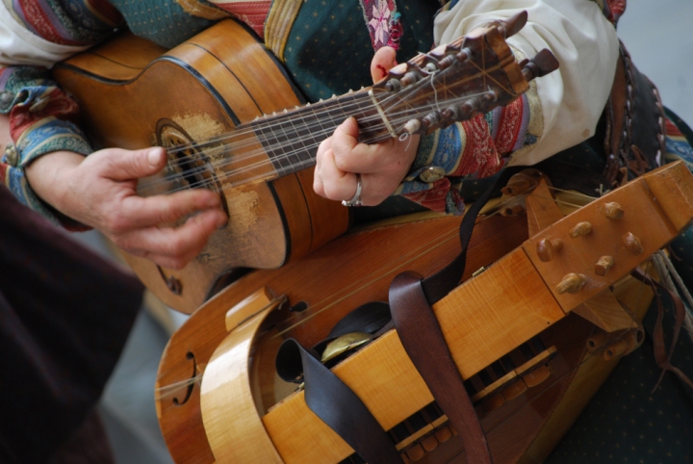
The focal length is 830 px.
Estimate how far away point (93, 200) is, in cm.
116.0
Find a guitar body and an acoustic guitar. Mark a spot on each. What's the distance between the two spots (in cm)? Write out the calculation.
Guitar body: pixel (203, 110), depth ≈ 105.7 cm
Acoustic guitar: pixel (257, 144), depth ≈ 99.7 cm
Difference across the image ≈ 9.0 cm
Depth difference = 105.7 - 99.7 = 6.0 cm
Straight-line distance = √(difference across the image² + depth difference²) = √(9.0² + 6.0²) = 10.8 cm
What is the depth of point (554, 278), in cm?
81.5
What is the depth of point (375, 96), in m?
0.813
